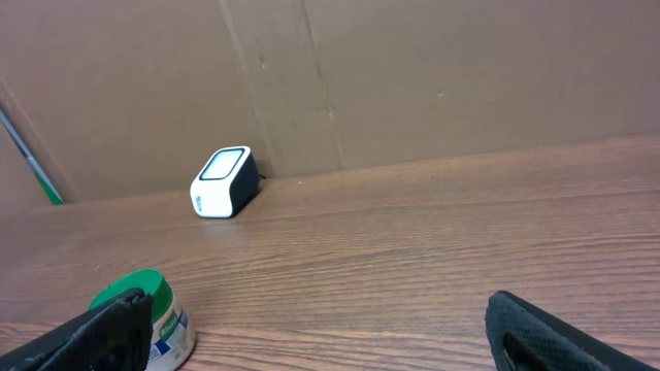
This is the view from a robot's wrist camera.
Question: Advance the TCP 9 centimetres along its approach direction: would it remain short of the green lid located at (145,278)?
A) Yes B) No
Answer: A

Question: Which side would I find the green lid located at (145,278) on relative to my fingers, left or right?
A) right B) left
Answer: B

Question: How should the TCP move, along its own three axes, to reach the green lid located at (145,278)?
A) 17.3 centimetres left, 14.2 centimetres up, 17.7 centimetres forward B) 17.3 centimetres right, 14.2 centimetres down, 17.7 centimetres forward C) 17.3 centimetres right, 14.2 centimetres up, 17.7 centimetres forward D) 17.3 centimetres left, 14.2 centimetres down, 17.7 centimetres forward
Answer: D

